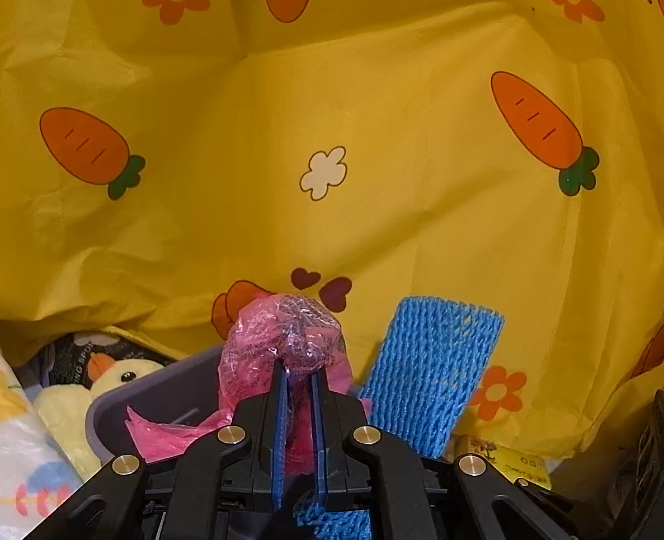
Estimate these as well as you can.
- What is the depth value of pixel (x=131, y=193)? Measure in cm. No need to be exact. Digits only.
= 40
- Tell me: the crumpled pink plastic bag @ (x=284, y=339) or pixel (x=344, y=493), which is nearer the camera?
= pixel (x=344, y=493)
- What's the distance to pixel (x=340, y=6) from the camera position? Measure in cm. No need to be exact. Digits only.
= 32
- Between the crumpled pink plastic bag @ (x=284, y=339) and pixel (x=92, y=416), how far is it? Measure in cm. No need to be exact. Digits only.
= 14
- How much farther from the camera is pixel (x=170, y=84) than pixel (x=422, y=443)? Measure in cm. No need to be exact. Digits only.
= 20
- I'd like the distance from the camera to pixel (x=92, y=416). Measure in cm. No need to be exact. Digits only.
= 15
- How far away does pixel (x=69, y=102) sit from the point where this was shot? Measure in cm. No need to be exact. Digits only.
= 26
